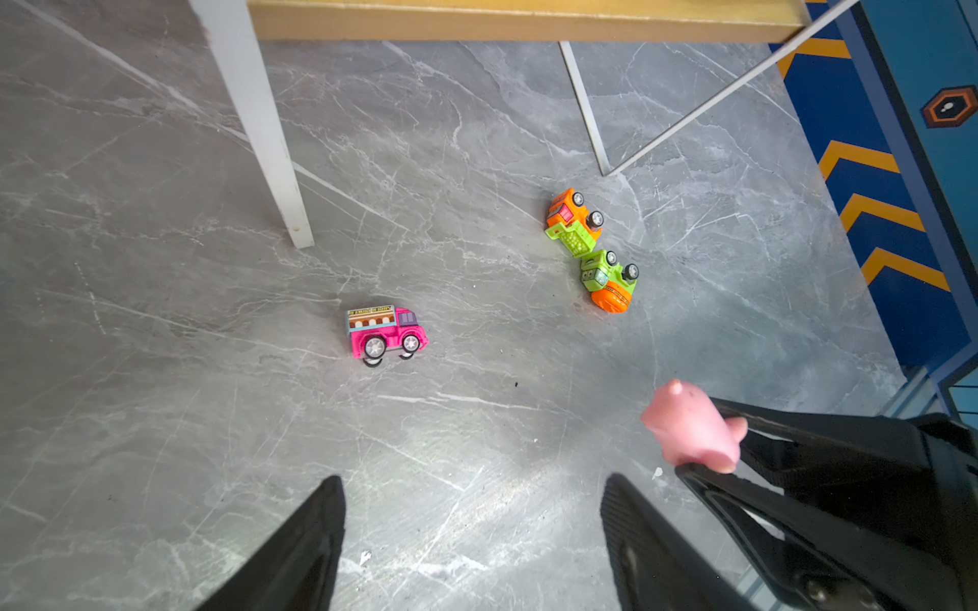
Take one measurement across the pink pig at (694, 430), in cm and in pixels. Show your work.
Actual span ~ 3.3 cm
Edge pixels: (672, 464), (712, 404)
Span in pixels = sqrt((712 - 672)**2 + (464 - 404)**2) = 72 px
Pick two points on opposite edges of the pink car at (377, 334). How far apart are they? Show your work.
Actual span ~ 4.3 cm
Edge pixels: (351, 341), (420, 325)
Span in pixels = sqrt((420 - 351)**2 + (341 - 325)**2) = 71 px
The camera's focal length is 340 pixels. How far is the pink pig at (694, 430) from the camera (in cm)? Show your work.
Depth = focal length * actual span / span in pixels = 340 * 3.3 / 72 = 15.6 cm
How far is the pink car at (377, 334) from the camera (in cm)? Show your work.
Depth = focal length * actual span / span in pixels = 340 * 4.3 / 71 = 20.6 cm
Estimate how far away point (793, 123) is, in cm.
48.9
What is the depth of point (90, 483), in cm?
17.6
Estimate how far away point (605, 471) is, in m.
0.286
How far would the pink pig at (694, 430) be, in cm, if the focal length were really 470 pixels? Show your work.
Depth = focal length * actual span / span in pixels = 470 * 3.3 / 72 = 21.5 cm
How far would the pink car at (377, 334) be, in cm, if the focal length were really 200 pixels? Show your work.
Depth = focal length * actual span / span in pixels = 200 * 4.3 / 71 = 12.1 cm
